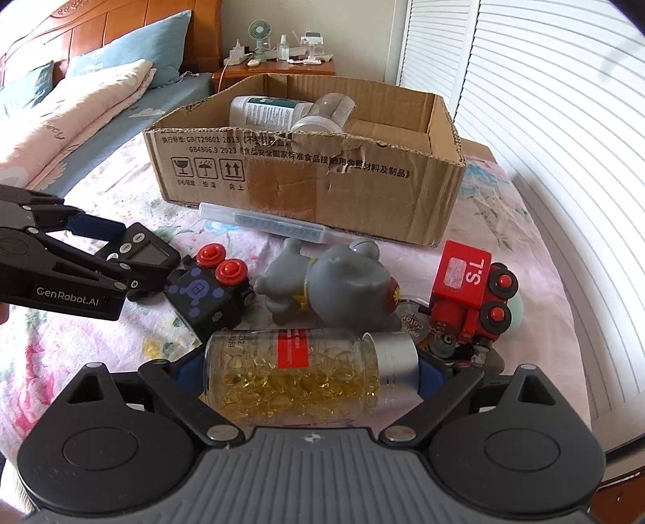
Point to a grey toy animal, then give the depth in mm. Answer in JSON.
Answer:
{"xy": [334, 286], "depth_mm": 141}

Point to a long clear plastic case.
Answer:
(264, 223)

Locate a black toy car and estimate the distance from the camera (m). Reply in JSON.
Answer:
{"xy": [210, 292], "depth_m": 0.159}

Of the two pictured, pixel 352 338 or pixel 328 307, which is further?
pixel 328 307

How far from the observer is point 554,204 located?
34.2 cm

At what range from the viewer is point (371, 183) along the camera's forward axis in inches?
7.51

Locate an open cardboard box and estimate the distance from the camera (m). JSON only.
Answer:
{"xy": [323, 190], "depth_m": 0.206}

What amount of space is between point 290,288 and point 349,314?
0.04 m

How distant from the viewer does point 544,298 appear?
7.49 inches

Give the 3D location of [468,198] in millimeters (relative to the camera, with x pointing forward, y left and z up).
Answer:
(279, -164, 82)

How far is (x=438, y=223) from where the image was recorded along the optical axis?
0.20 m

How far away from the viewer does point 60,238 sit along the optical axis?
225mm

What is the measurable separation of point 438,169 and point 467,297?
82mm

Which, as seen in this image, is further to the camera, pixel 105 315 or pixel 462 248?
pixel 462 248

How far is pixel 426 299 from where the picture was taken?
19.4 centimetres

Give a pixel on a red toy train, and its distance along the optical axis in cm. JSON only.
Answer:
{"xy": [469, 292], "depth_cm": 14.6}

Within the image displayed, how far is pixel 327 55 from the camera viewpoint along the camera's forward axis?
107.8cm

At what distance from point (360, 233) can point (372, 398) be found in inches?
5.83

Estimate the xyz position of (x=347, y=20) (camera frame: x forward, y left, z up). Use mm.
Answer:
(1015, -162, 1193)

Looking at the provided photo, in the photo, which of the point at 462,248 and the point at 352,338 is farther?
the point at 462,248

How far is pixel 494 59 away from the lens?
42.3cm

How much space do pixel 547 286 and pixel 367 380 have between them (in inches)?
7.94
